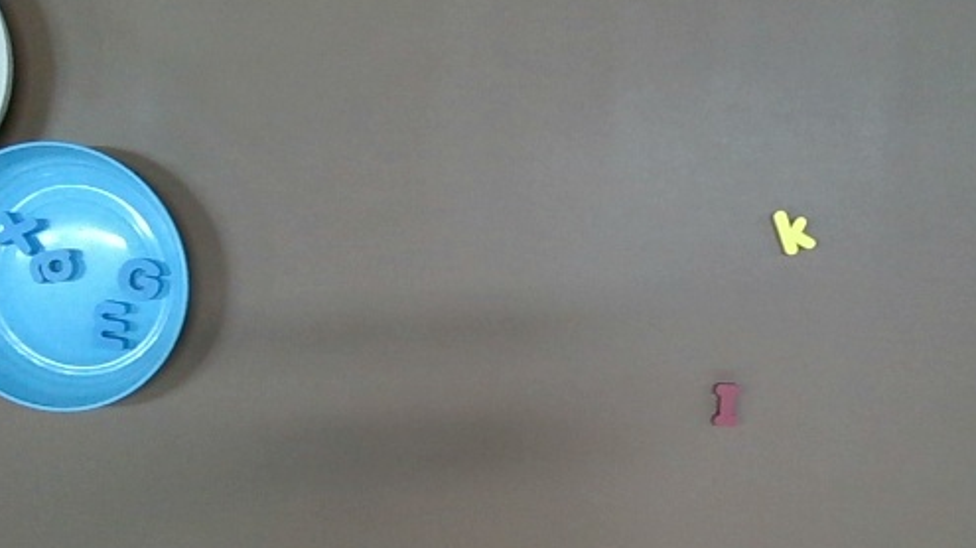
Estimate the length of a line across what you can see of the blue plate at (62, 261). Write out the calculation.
Real size ≈ 19.6 cm
Edge pixels: (63, 144), (63, 411)
Size in pixels = 411 − 144 = 267 px
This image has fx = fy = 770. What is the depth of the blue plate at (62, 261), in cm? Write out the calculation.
Distance from the camera = focal length × real size / size in pixels = 770 × 19.6 / 267 = 56.5 cm
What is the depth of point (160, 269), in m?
0.566
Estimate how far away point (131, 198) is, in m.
0.559
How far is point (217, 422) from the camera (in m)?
0.583
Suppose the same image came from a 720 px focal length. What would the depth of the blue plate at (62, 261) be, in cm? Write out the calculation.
Distance from the camera = focal length × real size / size in pixels = 720 × 19.6 / 267 = 52.9 cm
